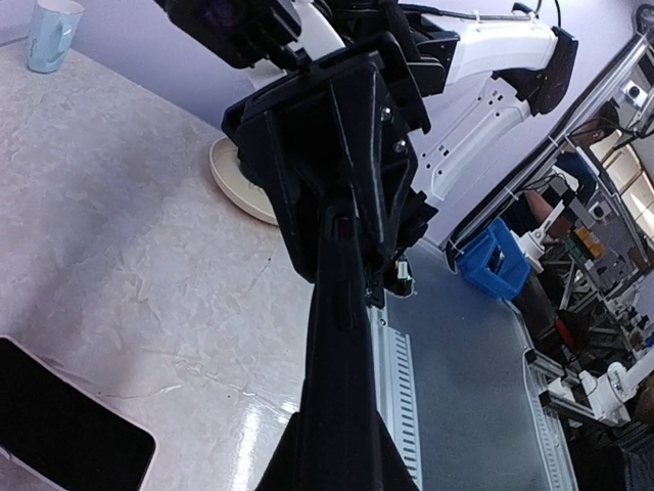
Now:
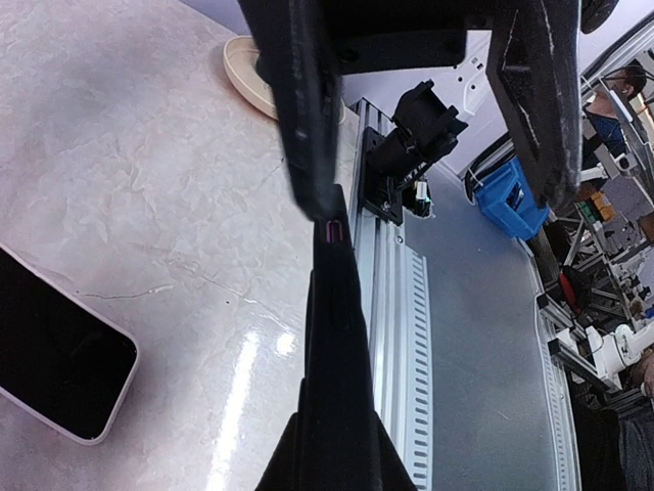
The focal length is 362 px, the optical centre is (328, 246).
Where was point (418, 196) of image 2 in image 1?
[399, 276]
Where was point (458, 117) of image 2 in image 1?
[427, 201]
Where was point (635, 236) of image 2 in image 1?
[627, 269]
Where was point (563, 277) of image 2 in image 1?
[559, 321]
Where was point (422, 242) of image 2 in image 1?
[405, 321]
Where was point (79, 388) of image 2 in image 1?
[108, 474]
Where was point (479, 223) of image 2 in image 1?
[462, 291]
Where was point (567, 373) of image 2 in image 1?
[563, 420]
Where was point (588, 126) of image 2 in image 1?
[559, 183]
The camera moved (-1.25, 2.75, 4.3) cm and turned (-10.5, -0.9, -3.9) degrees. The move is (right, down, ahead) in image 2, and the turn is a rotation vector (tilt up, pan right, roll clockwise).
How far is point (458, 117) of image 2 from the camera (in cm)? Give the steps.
In image 1: (427, 201)
Lens distortion: too large to triangulate
Depth by eye ≈ 45.3 cm
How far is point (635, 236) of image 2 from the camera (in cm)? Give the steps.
In image 1: (627, 269)
Lens distortion: too large to triangulate
Depth by eye ≈ 264.7 cm
